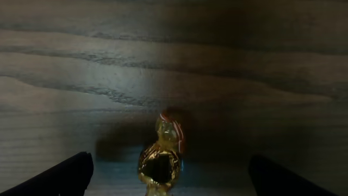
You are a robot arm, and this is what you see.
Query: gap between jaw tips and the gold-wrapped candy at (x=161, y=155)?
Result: roughly 11 millimeters
